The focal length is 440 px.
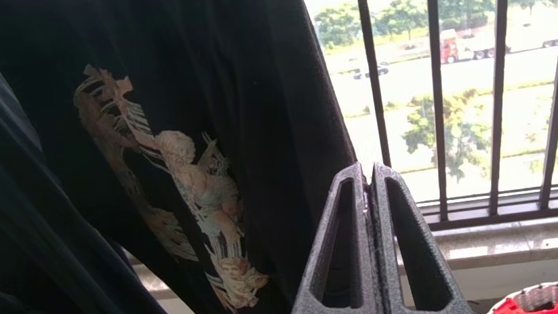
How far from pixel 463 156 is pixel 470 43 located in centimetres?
29.5

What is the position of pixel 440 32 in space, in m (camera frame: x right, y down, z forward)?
(0.320, -0.247, 0.868)

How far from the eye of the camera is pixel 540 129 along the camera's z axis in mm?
980

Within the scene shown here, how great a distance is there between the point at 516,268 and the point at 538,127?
37.8cm

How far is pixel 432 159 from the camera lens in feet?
3.479

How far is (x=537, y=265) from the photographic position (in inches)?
41.98

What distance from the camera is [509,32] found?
2.798ft

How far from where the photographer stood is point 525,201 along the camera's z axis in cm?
109.4

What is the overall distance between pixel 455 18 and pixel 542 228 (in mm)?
622

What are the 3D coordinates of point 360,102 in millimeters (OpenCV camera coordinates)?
(182, -122, 991)

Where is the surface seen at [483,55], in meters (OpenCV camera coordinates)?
(0.420, -0.210, 0.889)

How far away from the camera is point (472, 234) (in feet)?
3.704

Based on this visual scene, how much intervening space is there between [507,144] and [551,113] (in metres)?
0.122

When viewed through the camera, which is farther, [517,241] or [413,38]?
[517,241]

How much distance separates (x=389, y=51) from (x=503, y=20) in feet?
0.737

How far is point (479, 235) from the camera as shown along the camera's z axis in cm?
112.3

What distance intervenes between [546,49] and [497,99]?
0.434 feet

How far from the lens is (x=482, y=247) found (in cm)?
109.2

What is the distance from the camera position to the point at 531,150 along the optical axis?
1018 millimetres
